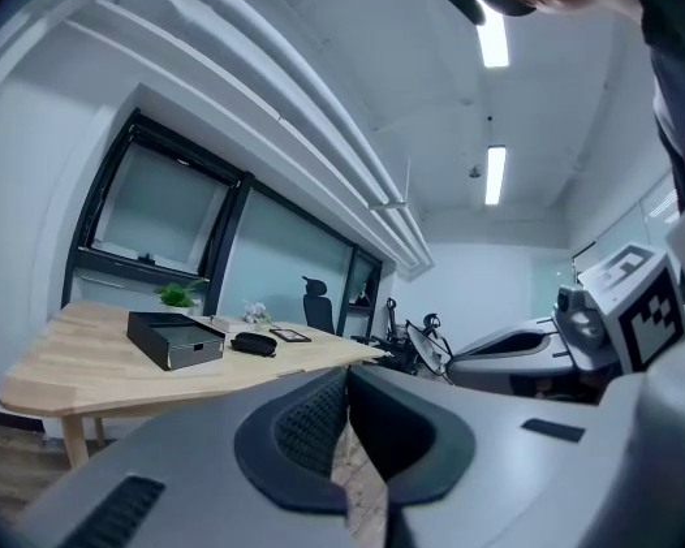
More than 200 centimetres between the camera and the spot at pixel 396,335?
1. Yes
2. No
1

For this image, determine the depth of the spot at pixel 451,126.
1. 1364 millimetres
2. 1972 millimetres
2

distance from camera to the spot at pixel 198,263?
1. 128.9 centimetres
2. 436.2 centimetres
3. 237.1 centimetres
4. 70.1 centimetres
1

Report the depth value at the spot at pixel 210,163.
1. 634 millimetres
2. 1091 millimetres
2

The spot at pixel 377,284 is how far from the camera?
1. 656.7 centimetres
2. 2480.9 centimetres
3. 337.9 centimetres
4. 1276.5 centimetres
3

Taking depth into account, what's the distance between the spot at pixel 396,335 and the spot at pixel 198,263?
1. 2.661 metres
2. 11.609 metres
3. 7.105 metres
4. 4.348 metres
1

